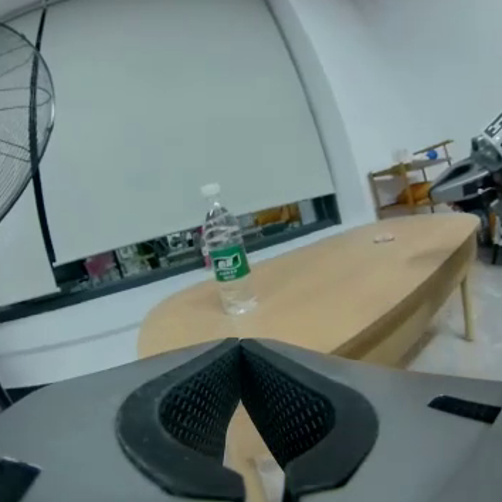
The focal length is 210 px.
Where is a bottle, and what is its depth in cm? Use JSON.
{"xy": [223, 241], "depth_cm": 34.5}
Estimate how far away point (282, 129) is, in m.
1.280
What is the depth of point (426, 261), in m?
0.326
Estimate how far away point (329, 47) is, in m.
1.180
